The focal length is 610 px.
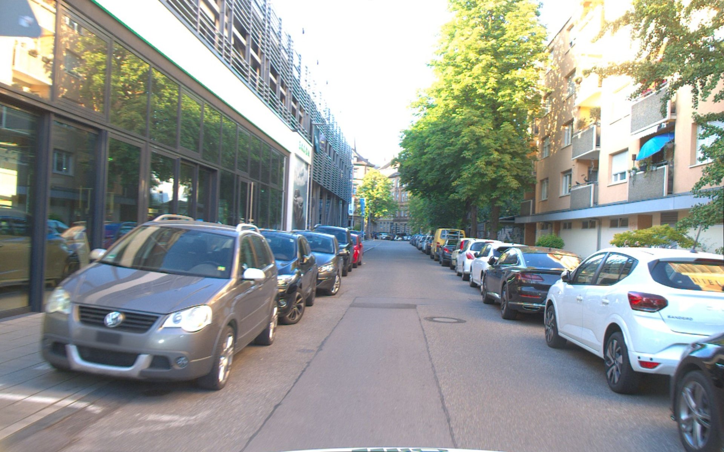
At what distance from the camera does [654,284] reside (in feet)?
20.5

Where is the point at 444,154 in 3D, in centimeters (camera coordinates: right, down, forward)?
(427, -364, 3408)

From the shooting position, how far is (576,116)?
112ft

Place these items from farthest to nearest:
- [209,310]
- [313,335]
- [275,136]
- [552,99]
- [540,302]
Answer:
[552,99] → [275,136] → [540,302] → [313,335] → [209,310]

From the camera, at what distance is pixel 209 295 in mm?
5612

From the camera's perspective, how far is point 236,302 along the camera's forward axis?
6.01 metres

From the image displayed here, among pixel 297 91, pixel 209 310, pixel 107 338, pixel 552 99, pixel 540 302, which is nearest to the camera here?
pixel 107 338

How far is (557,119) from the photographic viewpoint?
38148 millimetres

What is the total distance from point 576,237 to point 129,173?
25.2m

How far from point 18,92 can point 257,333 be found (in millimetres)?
4697

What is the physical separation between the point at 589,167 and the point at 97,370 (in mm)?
32086

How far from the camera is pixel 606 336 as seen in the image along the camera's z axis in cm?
693

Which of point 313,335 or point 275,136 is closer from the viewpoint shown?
point 313,335

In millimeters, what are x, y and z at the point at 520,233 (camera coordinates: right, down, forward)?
(12021, 865, 48105)

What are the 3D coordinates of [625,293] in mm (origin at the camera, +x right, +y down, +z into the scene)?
(2781, 730, 6576)

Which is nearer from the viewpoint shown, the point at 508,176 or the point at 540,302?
the point at 540,302

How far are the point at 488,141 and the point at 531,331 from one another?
21.7 meters

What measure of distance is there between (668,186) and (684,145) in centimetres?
146

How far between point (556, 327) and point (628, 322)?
2.66 metres

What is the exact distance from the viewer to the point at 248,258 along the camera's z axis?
693cm

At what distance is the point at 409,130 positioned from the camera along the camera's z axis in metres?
39.5

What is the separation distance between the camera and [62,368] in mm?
5263

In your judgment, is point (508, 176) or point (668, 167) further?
point (508, 176)
